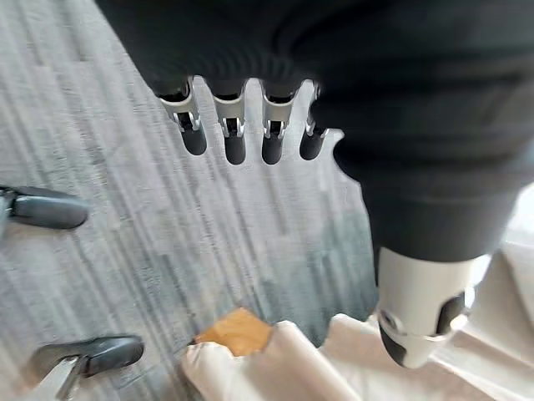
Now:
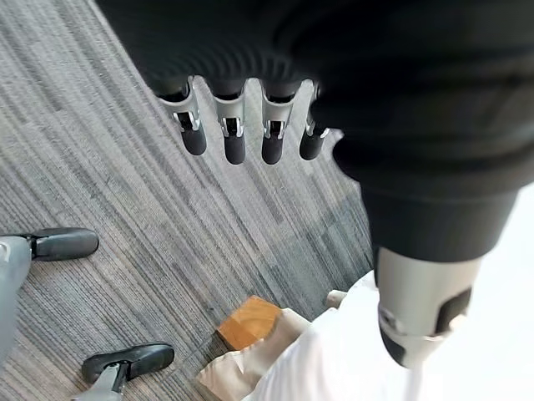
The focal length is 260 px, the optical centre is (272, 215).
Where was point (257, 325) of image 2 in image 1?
[241, 342]
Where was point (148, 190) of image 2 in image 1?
[155, 169]
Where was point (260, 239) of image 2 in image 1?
[261, 248]
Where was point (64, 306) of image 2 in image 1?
[31, 279]
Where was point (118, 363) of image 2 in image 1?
[75, 357]
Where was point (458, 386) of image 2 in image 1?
out of view
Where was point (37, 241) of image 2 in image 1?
[19, 199]
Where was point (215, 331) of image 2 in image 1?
[193, 340]
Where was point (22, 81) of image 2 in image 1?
[48, 22]
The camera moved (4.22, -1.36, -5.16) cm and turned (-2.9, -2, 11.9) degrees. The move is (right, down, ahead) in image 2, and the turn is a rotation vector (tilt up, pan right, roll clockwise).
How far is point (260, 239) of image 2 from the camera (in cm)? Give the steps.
In image 1: (261, 248)
Lens distortion: small
Without the rotation = (261, 248) rotated by (2.9, 2, -11.9) degrees = (276, 235)
Disparity in x = 276 - 260 = 16 px
Pixels from centre = 276 - 272 = 4 px
Depth = (focal length * move right - pixels from centre * move ahead) / disparity = (260 * 4.22 - 4 * (-5.16)) / 16 = (1097.2 - (-20.64)) / 16 = 1117.84 / 16 = 69.9 cm
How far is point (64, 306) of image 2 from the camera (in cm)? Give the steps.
In image 1: (31, 279)
Lens distortion: small
Without the rotation = (31, 279) rotated by (2.9, 2, -11.9) degrees = (67, 309)
Disparity in x = 67 - 64 = 3 px, too small to triangulate
Depth ~ 50.3 cm
